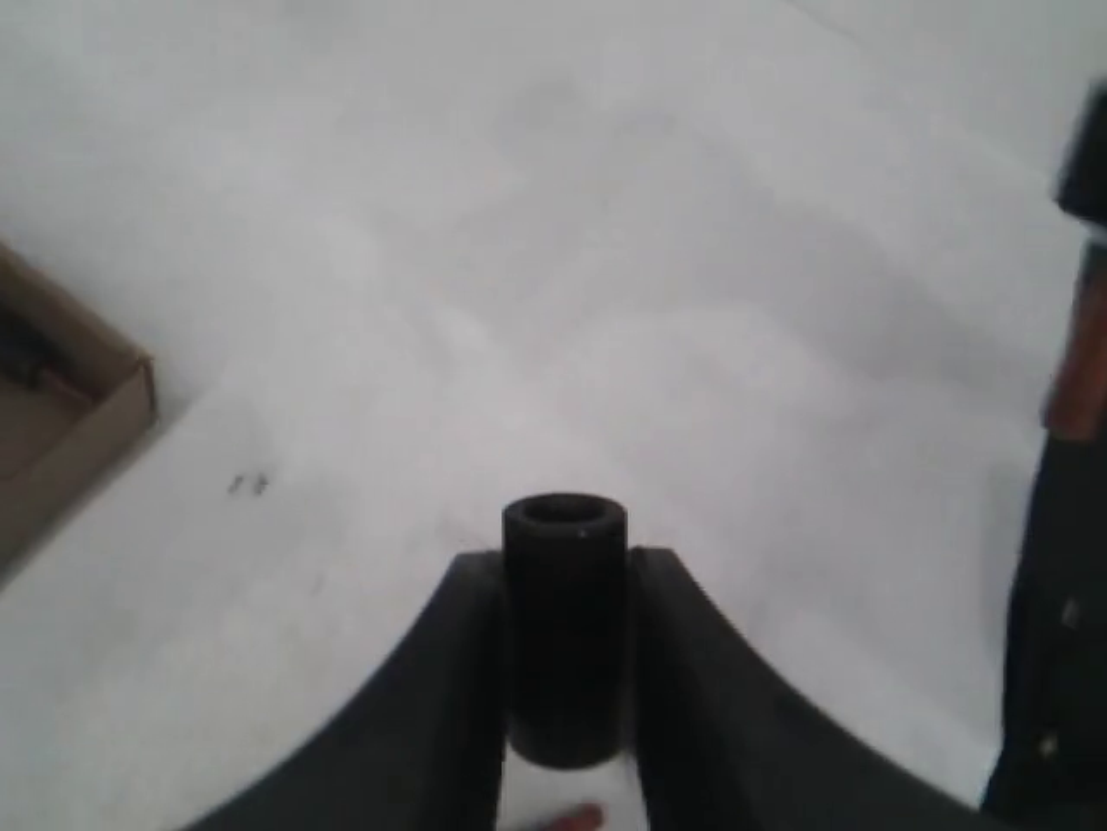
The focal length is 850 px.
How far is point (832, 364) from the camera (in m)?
0.50
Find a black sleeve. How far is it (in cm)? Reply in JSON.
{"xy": [564, 641], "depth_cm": 10.6}
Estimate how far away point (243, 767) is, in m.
0.31
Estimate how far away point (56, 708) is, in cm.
30.0
